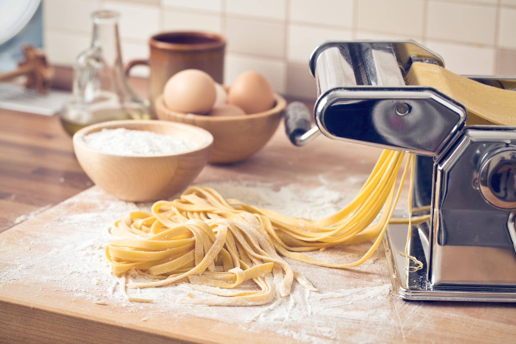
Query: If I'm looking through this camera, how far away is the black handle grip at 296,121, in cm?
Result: 78.2
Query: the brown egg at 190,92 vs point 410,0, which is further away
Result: point 410,0
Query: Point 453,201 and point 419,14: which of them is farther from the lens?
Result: point 419,14
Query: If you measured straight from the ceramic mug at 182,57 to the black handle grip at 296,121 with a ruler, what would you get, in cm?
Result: 18.7
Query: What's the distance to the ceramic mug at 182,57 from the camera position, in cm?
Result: 90.2
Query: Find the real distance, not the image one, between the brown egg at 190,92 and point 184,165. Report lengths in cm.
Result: 10.1
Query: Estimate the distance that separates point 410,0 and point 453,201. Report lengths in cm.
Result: 39.8
